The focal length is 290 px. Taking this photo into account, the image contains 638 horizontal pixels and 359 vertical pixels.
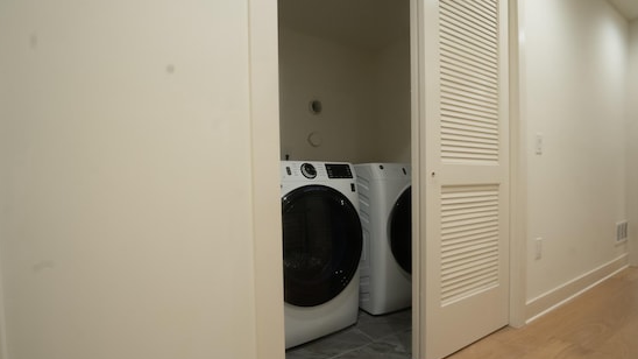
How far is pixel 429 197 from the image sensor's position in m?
1.16

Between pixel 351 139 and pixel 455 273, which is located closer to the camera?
pixel 455 273

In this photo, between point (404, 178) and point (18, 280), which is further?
point (404, 178)

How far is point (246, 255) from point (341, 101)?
7.01 ft

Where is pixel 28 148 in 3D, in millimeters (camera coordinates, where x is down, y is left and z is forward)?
(-57, 547, 554)

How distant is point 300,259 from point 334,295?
0.27 m

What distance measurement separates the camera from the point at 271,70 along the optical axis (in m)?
0.78

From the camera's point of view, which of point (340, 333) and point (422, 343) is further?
point (340, 333)

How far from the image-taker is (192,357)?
687 millimetres

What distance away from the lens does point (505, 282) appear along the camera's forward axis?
145 centimetres

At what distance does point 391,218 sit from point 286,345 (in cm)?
86

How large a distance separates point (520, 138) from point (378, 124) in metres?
1.38

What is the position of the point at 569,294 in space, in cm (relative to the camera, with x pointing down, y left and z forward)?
(74, -161, 181)

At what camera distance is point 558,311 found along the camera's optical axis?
5.41 ft

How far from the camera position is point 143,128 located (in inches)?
25.4

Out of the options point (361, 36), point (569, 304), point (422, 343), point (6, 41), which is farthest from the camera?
point (361, 36)

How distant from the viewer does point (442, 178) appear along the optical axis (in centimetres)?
121

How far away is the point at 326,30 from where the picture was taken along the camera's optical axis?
2402 millimetres

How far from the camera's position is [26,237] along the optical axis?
0.55 meters

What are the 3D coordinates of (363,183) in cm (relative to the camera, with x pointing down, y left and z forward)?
(3, -26, 169)

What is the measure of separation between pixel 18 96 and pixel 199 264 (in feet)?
1.54

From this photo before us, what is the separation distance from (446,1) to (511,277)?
1.35m

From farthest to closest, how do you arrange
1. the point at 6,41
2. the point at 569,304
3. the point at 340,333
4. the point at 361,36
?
the point at 361,36 → the point at 569,304 → the point at 340,333 → the point at 6,41
